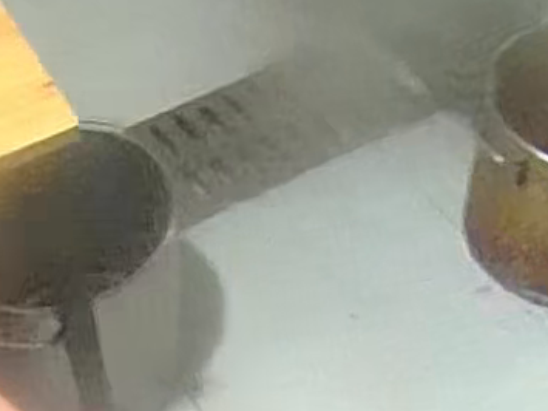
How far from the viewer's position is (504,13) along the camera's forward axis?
5.960ft

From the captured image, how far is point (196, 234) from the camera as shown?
1765 mm

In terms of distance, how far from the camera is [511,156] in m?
1.548

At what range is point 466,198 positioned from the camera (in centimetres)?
177.9

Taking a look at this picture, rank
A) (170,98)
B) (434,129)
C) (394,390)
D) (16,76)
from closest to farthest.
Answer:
(16,76) < (394,390) < (434,129) < (170,98)

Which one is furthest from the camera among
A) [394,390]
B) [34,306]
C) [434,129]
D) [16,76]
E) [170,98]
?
[170,98]

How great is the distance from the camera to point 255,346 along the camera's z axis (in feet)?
5.778

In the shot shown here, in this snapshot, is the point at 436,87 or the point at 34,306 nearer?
the point at 34,306

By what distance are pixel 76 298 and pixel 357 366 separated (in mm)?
668

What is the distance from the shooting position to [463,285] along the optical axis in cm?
176.4

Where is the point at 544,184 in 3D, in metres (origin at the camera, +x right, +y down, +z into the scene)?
(0.414, -0.034, 1.580)

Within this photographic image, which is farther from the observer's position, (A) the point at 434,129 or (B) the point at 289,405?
(A) the point at 434,129

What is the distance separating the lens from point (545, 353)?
1695 mm

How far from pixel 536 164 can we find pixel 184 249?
614 millimetres

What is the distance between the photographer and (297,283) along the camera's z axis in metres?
1.802

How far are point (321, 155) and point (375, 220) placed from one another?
0.190 meters

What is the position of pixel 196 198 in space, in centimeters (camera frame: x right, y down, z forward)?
(-14.4, -1.3, 182.0)

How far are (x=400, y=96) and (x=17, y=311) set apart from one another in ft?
3.220

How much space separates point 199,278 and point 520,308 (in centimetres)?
55.1

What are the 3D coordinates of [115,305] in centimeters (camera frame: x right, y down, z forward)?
(-28.9, 18.2, 176.3)

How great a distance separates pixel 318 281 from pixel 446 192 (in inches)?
11.08

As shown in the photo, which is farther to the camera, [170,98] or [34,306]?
[170,98]

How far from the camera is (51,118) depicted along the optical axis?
98.2cm
